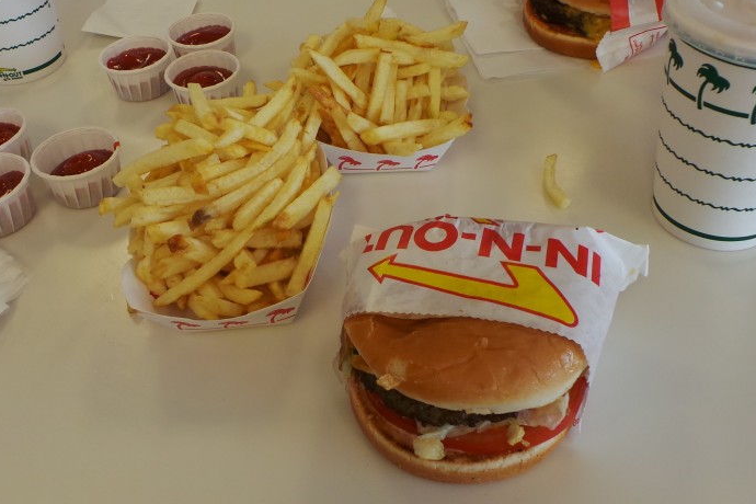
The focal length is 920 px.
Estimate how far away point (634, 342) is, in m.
0.432
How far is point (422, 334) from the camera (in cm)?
38.1
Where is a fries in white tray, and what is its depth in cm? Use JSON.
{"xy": [227, 209], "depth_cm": 43.6}
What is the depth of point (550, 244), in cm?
41.0
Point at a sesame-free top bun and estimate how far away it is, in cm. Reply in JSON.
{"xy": [466, 362], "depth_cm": 36.9}
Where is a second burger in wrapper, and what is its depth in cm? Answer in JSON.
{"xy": [476, 338], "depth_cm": 37.5}
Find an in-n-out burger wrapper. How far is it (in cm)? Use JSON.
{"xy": [495, 274], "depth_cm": 39.8}
